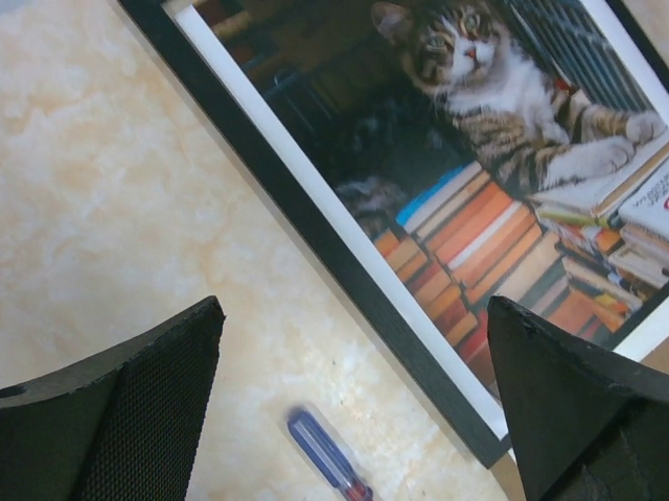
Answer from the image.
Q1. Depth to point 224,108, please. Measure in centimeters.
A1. 33.3 centimeters.

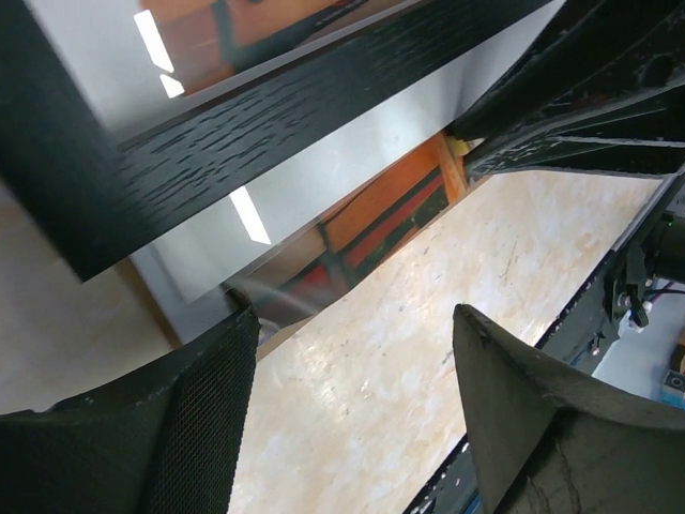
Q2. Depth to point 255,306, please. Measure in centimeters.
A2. 15.6 centimeters.

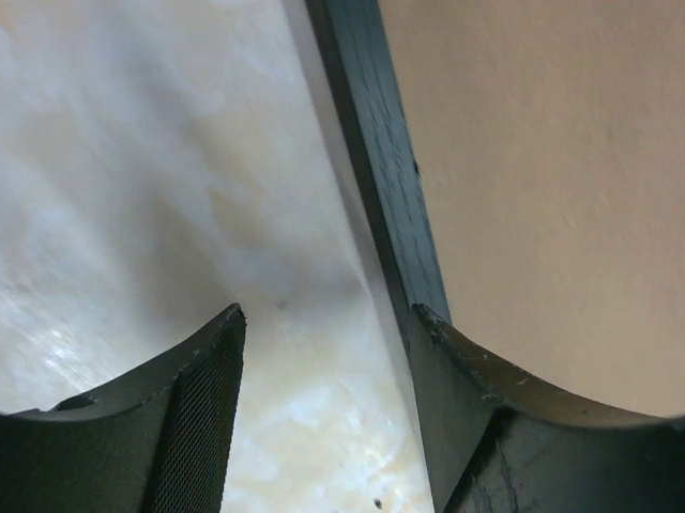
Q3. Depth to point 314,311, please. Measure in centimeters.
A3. 16.1 centimeters.

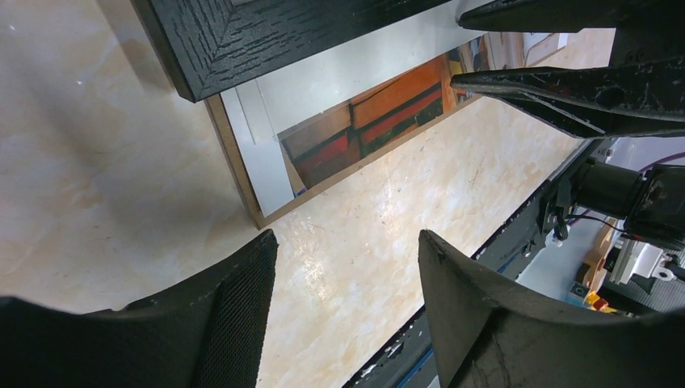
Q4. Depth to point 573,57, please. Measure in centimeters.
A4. 32.6 centimeters.

